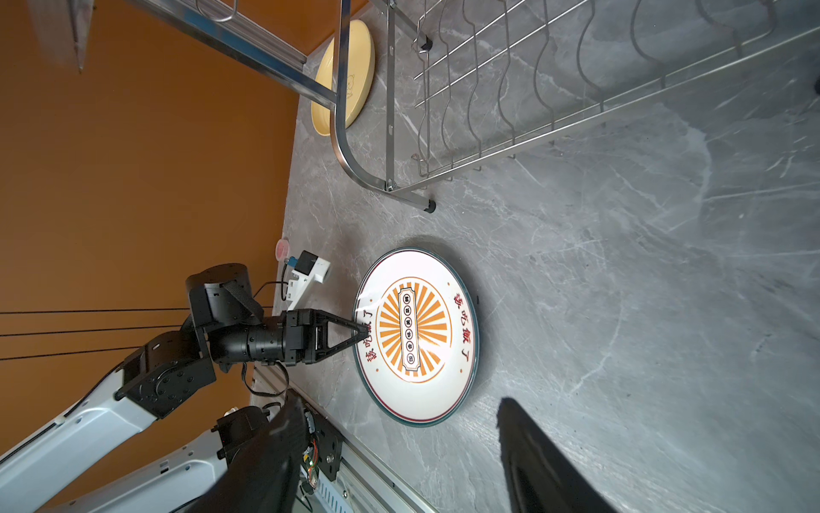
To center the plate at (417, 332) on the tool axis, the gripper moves 25 millimeters to the right and 170 millimeters down.
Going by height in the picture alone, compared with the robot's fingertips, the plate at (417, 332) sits higher.
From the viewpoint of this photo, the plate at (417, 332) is 371 millimeters away.
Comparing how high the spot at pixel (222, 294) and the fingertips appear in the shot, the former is higher.
